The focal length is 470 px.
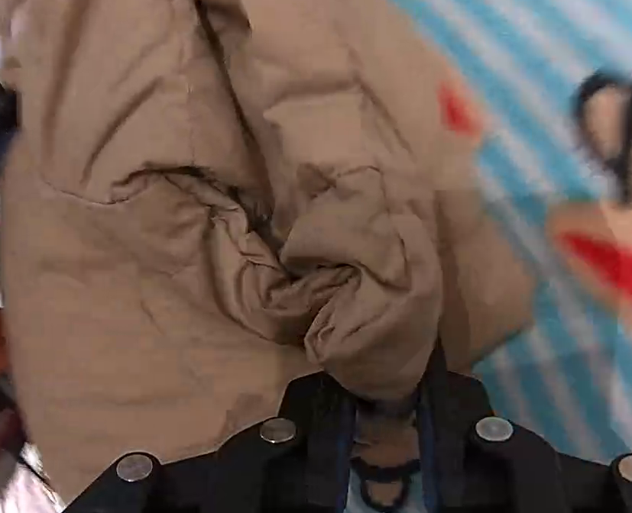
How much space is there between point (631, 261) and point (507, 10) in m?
0.081

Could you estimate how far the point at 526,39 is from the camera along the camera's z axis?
0.114 meters

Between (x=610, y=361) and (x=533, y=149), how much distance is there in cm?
6.2

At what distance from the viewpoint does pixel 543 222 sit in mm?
116

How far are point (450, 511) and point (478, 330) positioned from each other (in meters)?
0.064

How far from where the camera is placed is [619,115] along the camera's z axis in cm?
9.8

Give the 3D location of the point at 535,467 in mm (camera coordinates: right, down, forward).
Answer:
(35, 37, 67)

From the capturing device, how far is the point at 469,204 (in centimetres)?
12.3

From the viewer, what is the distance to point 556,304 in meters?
0.115

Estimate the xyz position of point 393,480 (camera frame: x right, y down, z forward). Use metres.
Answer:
(0.026, 0.082, 0.154)

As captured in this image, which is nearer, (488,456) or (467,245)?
(488,456)

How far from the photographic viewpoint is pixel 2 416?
20.8cm

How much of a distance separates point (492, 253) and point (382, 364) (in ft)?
0.155

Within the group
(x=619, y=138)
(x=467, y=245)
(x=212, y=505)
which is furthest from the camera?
(x=467, y=245)

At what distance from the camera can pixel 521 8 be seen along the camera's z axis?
114 mm

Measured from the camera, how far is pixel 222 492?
2.72 inches

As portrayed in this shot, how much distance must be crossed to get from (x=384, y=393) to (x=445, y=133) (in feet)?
0.241

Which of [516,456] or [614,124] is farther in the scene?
[614,124]

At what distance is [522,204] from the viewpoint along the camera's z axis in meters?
0.120

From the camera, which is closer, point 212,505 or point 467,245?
point 212,505

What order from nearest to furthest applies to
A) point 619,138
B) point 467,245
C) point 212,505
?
1. point 212,505
2. point 619,138
3. point 467,245

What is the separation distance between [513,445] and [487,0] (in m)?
0.124

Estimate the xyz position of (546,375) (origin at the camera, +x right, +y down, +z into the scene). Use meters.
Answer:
(0.064, 0.035, 0.118)
